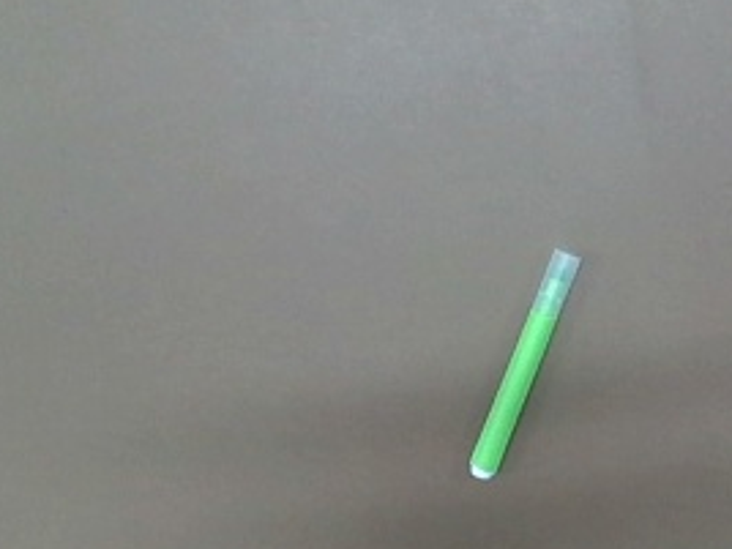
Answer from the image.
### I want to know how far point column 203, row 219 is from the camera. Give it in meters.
around 0.591m

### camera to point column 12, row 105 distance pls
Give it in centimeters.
around 59.8cm

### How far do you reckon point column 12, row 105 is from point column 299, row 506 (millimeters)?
around 269mm

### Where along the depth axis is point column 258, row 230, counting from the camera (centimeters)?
around 58.7cm

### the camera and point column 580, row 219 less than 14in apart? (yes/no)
no

